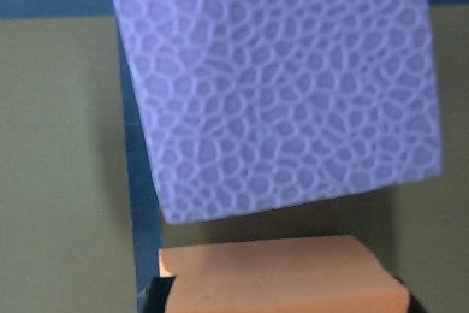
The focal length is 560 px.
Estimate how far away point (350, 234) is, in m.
0.188
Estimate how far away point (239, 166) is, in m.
0.114
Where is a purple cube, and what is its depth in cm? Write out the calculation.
Location: (277, 49)
Edges: (131, 78), (428, 22)
Span in the image = √((428 − 131)² + (78 − 22)²) = 302 px
True span ≈ 5.8 cm
Depth = focal length × true span ÷ span in the image = 560 × 5.8 ÷ 302 = 10.8 cm
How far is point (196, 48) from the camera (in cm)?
10.8
